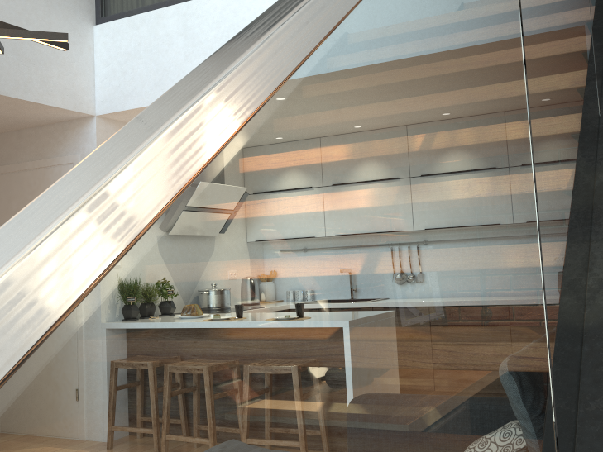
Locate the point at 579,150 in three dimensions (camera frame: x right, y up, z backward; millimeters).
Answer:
(538, 146, -1425)

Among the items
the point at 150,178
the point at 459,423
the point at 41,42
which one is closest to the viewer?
the point at 150,178

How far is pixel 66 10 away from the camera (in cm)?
528

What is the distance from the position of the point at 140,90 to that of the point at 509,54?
4.71 m

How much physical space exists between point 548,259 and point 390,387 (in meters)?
0.62

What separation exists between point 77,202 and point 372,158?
0.85ft

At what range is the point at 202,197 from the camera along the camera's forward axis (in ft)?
0.94

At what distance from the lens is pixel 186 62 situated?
201 inches

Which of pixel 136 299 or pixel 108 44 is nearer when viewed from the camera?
pixel 136 299

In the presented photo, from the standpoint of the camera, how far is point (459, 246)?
0.61 m

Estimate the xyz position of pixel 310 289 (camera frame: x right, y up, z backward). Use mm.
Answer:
(4, -31, -364)

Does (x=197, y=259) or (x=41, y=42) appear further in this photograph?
(x=41, y=42)

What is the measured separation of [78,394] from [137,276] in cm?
4

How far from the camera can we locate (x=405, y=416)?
1.54 feet

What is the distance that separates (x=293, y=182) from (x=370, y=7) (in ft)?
0.56

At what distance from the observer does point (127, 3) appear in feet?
17.8

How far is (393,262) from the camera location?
0.47 metres

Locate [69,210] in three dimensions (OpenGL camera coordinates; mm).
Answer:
(-69, 5, -215)

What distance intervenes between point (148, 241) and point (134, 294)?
0.02 meters

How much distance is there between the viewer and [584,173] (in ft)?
4.81

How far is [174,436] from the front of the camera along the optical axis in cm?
26

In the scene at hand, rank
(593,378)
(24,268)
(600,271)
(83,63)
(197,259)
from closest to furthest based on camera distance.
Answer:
(24,268) → (197,259) → (593,378) → (600,271) → (83,63)

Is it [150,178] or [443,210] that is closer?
[150,178]
